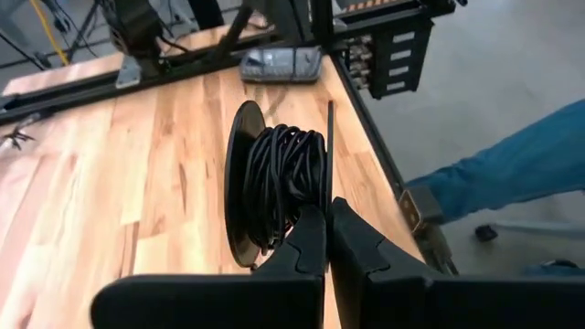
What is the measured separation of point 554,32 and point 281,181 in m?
2.203

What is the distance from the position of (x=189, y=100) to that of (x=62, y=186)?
0.906ft

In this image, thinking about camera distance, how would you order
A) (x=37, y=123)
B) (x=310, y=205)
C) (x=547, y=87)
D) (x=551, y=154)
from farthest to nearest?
(x=547, y=87) > (x=37, y=123) > (x=551, y=154) > (x=310, y=205)

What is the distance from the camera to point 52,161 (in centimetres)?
56.1

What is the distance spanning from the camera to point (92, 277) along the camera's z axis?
40.7 cm

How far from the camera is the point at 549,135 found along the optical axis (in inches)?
23.25

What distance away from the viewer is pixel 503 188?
2.073 feet

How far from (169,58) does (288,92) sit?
296 mm

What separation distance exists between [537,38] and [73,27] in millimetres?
3377

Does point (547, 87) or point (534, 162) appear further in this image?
point (547, 87)

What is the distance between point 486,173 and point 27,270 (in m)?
0.851

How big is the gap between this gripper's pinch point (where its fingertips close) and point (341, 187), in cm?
33.2

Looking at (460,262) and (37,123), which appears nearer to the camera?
(37,123)

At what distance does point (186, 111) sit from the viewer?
59.2 cm

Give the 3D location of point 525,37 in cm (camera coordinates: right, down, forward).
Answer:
(127.9, -71.9, 162.8)

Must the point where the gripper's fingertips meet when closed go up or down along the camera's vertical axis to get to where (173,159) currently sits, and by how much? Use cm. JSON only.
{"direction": "up", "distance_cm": 3.3}

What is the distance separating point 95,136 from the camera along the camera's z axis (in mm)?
587

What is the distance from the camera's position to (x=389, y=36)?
24.89 inches

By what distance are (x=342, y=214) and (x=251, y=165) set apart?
0.044m

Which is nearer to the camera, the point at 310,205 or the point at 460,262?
the point at 310,205

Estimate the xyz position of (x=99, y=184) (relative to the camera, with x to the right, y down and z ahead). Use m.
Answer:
(-0.339, 0.029, 0.508)

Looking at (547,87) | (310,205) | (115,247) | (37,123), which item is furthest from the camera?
(547,87)

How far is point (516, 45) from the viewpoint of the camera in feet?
5.253

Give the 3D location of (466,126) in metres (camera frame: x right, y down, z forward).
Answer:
(0.774, -0.183, 1.327)

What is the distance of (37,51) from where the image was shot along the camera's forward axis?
2.294m

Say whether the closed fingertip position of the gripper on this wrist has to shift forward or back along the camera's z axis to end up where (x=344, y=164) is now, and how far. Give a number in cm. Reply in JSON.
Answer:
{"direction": "forward", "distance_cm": 35.1}

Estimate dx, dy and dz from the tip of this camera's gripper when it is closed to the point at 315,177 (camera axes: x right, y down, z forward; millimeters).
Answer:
(-2, -15, 5)
